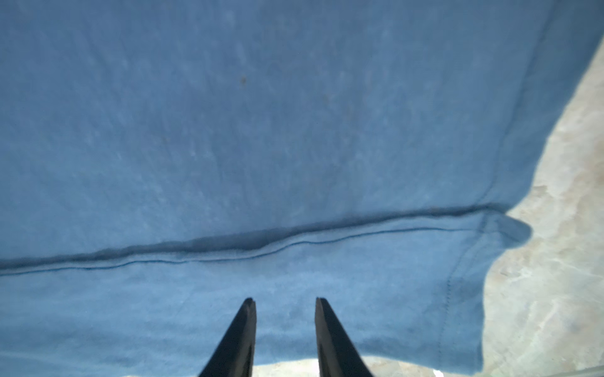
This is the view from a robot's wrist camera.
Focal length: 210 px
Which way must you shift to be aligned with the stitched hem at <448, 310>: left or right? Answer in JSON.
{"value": "right"}

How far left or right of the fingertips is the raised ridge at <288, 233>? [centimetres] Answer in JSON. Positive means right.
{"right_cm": -0.2}

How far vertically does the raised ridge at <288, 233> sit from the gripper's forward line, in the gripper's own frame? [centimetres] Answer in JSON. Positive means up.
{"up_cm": 2.1}

